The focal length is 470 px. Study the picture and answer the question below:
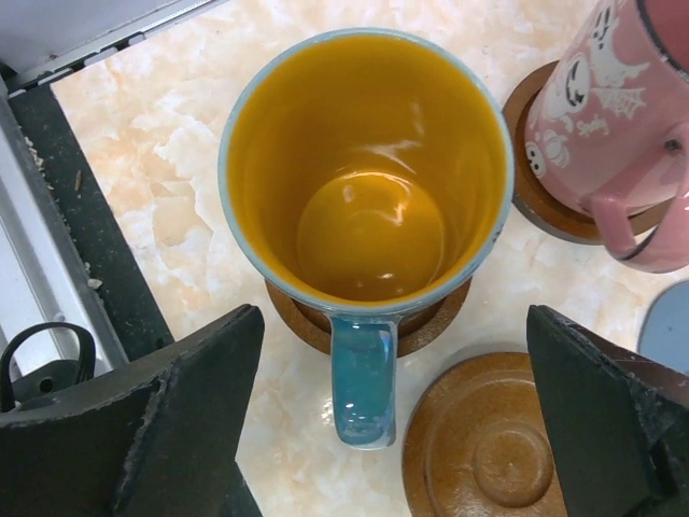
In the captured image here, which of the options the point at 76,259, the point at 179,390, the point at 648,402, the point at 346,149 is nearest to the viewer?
the point at 648,402

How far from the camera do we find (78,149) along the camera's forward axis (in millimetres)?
288

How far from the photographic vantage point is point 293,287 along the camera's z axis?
126 millimetres

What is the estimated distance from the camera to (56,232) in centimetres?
27.1

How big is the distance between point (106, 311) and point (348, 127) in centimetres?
17.6

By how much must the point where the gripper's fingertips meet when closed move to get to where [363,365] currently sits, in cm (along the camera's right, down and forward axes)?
(-1.0, 1.2, -1.0)

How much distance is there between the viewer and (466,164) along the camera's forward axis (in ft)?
0.506

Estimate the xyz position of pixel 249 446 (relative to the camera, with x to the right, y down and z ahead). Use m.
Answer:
(-0.047, 0.094, 0.238)

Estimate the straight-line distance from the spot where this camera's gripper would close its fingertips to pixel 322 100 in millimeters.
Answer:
77

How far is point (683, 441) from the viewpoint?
65 millimetres

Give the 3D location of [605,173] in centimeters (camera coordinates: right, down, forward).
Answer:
(11.0, -3.6, 18.5)

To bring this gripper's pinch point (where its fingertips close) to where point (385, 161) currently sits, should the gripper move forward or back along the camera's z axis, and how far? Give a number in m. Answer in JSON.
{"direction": "forward", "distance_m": 0.043}

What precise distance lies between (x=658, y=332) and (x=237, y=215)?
0.227 m

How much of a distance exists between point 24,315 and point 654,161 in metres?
0.302

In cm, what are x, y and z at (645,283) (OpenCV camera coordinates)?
(16.5, 1.4, 23.8)

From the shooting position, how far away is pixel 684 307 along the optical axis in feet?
0.767

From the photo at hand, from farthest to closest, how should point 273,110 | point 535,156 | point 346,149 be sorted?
point 535,156 > point 346,149 > point 273,110

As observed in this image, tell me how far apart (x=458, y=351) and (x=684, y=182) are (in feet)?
0.444

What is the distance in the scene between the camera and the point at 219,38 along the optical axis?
0.283 metres

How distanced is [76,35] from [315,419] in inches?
11.48

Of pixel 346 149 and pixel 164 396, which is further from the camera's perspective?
pixel 346 149

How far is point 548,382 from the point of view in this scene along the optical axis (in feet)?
0.409

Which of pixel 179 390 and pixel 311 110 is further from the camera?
pixel 311 110

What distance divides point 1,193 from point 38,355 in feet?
0.306

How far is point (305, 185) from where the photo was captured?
0.194m

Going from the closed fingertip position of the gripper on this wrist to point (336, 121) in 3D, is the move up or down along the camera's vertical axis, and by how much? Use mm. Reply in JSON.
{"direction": "up", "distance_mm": 69}

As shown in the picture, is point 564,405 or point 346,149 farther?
point 346,149
